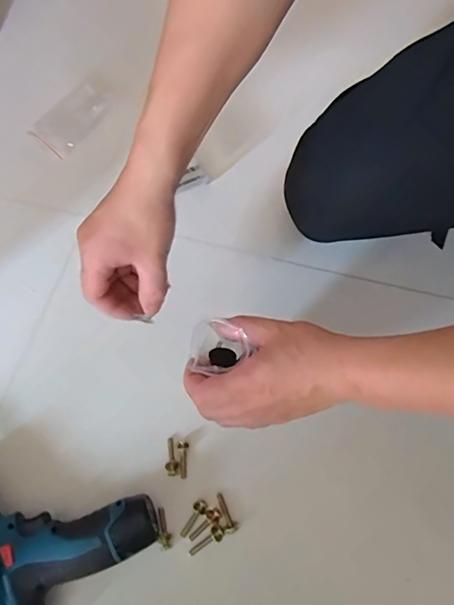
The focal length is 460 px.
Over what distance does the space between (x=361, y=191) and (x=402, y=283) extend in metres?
0.138

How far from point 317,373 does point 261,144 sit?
397 millimetres

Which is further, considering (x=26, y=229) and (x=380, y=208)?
(x=26, y=229)

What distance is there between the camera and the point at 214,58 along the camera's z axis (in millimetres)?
352

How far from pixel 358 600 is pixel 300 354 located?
0.257 metres

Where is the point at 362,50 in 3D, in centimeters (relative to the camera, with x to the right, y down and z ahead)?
(21.3, -39.6, 71.8)

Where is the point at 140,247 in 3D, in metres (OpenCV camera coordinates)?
(-0.074, -0.047, 0.390)

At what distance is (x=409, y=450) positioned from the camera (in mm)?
452

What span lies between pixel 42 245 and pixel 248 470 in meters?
0.369

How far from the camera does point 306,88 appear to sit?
72.4cm

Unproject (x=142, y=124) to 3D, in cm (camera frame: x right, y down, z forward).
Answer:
(-6.8, -14.4, 36.9)

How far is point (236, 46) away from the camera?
35.0 cm

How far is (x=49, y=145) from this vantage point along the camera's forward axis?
62.3cm

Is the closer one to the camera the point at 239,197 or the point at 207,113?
the point at 207,113

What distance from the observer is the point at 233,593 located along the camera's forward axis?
17.13 inches

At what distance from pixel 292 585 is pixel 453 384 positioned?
0.285 metres

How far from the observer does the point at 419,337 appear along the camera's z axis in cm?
31.0

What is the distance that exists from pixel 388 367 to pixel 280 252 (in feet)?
0.934

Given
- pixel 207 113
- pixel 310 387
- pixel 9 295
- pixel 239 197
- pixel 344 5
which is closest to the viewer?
pixel 310 387

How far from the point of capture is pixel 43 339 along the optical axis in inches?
20.97

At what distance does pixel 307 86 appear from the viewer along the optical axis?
0.723 metres

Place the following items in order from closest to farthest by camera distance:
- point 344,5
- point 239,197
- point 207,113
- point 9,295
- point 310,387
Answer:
point 310,387 → point 207,113 → point 9,295 → point 239,197 → point 344,5

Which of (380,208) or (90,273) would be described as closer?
(90,273)
